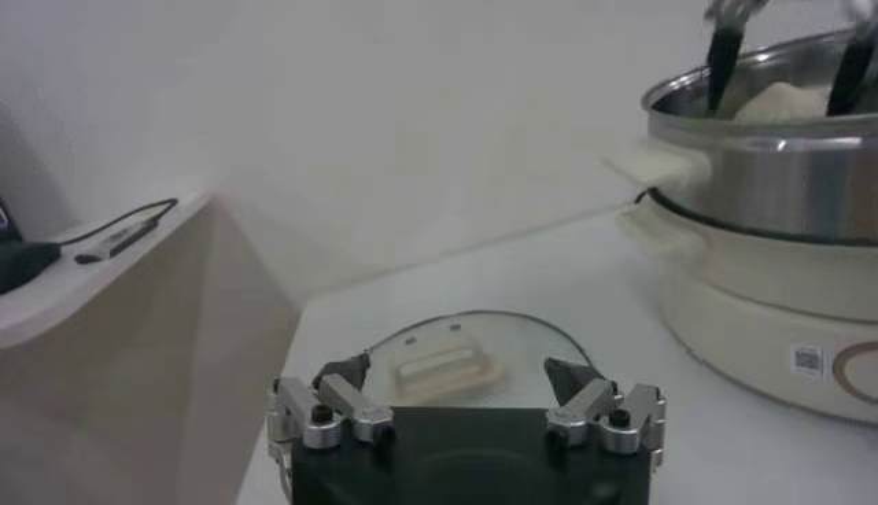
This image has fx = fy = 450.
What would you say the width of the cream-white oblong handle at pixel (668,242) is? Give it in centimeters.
Around 3.2 cm
